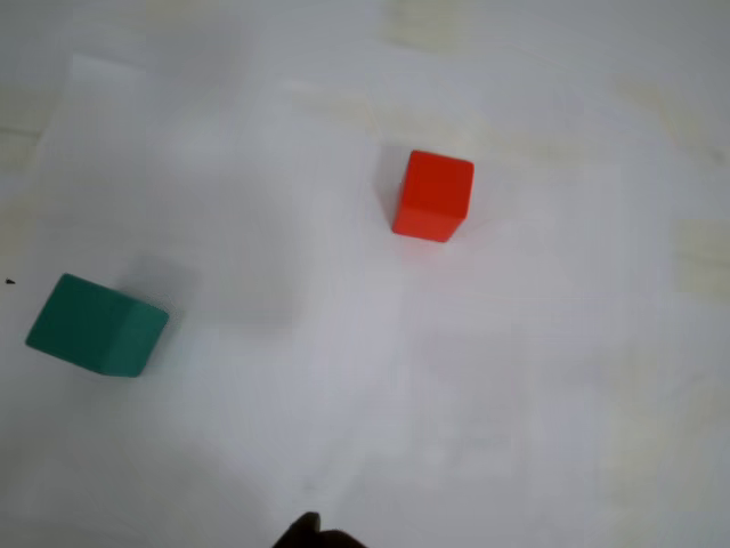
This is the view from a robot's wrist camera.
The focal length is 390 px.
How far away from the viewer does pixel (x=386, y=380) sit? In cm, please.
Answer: 19.0 cm from the camera.
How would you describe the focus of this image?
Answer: Slightly soft
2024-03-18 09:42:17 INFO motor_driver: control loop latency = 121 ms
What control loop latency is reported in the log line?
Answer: The reported control loop latency is 121 ms.
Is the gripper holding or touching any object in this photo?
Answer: No, the gripper does not appear to be holding or touching any object.
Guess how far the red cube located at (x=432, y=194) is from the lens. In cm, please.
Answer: 19.0 cm from the camera.
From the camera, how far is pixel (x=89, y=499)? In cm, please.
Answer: 17.3 cm or so.
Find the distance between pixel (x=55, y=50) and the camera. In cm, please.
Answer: Pixel (x=55, y=50) sits about 21.7 cm away.
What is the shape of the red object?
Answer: The red object is shaped like a cube.
